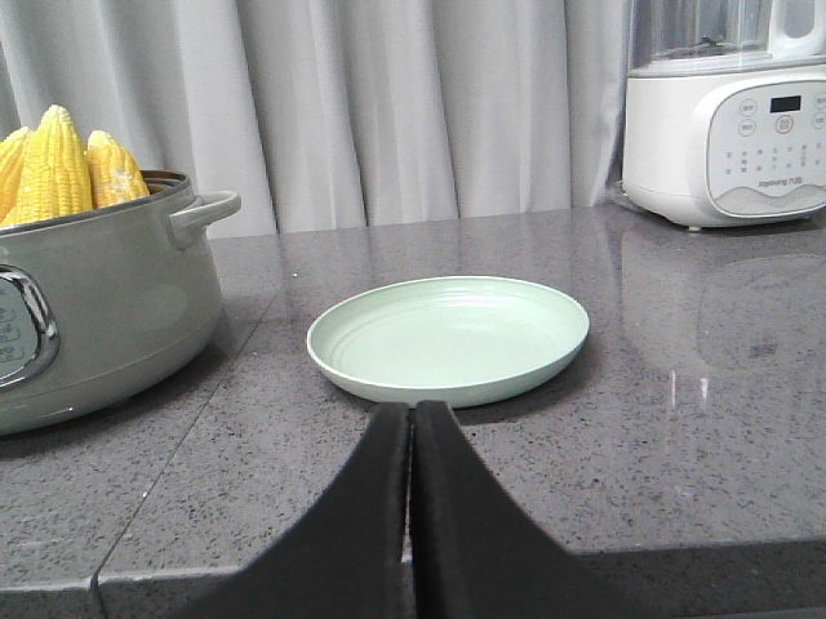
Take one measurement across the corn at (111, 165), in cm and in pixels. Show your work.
Real size ≈ 3.7 cm
Opposite edges: (89, 171), (134, 160)
Size in the image = √((134 - 89)² + (171 - 160)²) = 46 px
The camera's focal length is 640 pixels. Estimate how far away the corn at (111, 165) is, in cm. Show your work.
Distance from the camera = focal length × real size / size in the image = 640 × 3.7 / 46 = 51.5 cm
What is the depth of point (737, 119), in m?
0.63
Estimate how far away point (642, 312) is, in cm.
51.3
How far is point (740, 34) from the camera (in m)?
0.70
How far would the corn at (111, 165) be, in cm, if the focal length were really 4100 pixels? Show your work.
Distance from the camera = focal length × real size / size in the image = 4100 × 3.7 / 46 = 329.8 cm
